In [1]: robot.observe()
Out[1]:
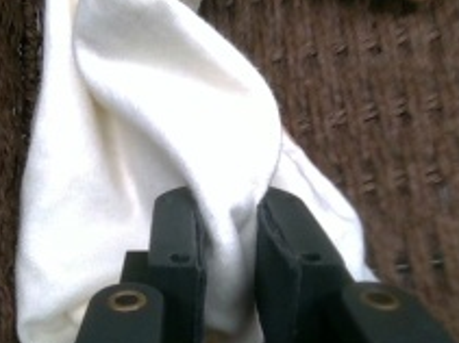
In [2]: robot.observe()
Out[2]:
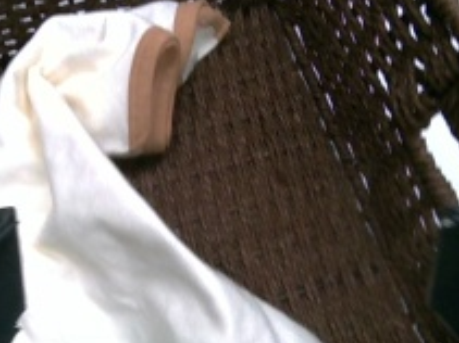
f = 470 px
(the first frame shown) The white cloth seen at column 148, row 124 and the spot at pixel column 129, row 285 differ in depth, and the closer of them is the spot at pixel column 129, row 285.
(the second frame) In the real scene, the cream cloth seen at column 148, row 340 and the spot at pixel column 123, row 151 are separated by 3.8 in, point to point.
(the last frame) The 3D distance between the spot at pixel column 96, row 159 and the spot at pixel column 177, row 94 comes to 3.9 in.
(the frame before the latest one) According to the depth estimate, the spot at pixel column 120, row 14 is 4.4 in from the camera.
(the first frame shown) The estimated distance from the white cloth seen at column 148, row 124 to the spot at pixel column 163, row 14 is 1.0 in.
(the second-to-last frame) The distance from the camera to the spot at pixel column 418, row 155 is 6.5 in.
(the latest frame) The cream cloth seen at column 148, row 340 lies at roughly 7.3 in from the camera.
